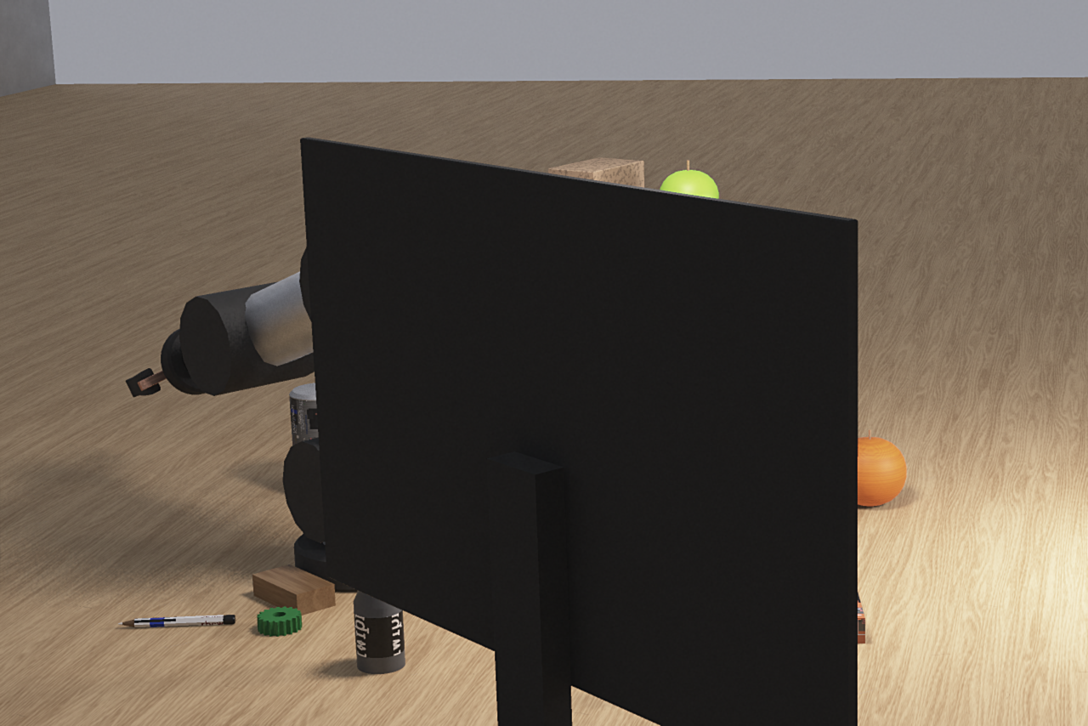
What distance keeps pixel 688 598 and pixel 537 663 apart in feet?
0.493

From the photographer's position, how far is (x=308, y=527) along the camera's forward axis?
204.0cm

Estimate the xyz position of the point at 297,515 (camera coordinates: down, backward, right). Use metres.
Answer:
(0.150, -2.053, -0.244)

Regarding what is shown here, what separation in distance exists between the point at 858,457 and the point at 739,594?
3.015 ft

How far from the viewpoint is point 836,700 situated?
1251 millimetres

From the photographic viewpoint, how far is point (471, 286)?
1476 mm

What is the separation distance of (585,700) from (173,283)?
1.995 m

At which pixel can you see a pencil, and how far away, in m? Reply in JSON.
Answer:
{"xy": [180, 621], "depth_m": 1.941}

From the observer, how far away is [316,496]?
2.018 meters

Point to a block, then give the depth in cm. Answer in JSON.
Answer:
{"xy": [294, 589], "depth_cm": 196.9}

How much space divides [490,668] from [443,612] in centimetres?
25.3

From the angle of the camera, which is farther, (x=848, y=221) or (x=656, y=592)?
(x=656, y=592)

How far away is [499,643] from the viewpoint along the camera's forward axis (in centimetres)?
147.8

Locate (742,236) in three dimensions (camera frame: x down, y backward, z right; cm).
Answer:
(-7.6, -124.6, 11.9)

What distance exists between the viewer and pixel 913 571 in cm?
202.3

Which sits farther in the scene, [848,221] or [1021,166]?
[1021,166]

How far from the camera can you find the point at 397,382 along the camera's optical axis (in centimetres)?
157.3

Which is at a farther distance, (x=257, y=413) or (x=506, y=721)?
(x=257, y=413)

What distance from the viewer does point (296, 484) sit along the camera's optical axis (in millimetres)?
2044
